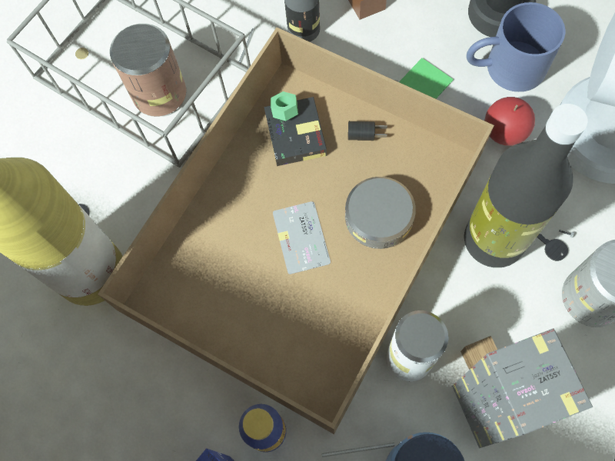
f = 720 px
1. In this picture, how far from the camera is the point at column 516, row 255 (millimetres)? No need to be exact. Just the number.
832
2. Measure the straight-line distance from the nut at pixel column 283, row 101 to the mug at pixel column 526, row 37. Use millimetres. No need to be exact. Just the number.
341
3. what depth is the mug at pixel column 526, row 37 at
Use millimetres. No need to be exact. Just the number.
962
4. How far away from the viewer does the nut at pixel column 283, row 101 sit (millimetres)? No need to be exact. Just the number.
926
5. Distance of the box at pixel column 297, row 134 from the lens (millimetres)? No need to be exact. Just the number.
917
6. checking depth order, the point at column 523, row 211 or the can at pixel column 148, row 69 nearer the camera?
point at column 523, row 211
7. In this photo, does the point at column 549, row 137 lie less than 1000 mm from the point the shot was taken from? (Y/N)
Y
